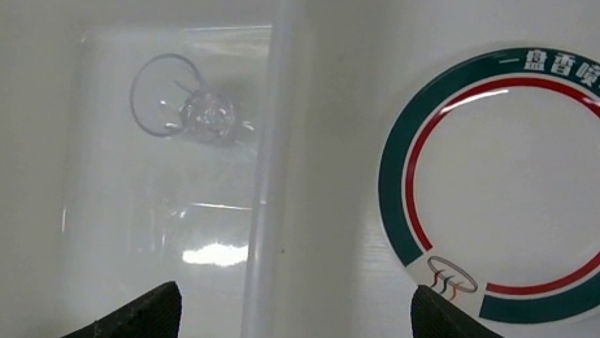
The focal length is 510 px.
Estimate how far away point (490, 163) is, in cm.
37.8
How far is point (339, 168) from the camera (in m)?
0.42
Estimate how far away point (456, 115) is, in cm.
38.3
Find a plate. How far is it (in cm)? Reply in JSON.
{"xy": [529, 174], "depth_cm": 37.0}
